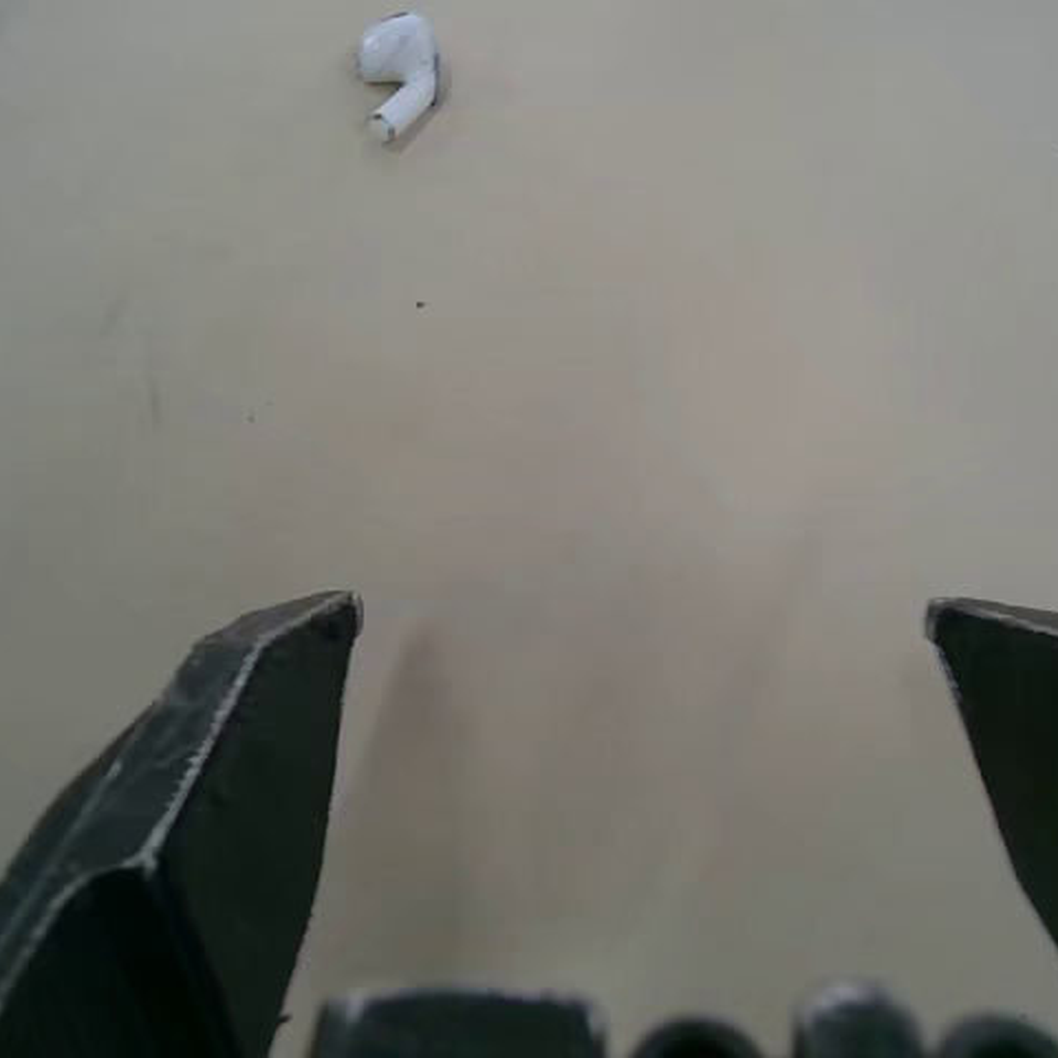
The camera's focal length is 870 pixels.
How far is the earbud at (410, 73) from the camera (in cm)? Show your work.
True span ≈ 1.6 cm
Endpoints: (369, 82), (440, 68)
Span in the image = √((440 - 369)² + (82 - 68)²) = 72 px
Depth = focal length · true span / span in the image = 870 · 1.6 / 72 = 19.3 cm
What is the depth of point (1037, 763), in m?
0.081
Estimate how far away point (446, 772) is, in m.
0.126
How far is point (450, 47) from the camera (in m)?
0.195
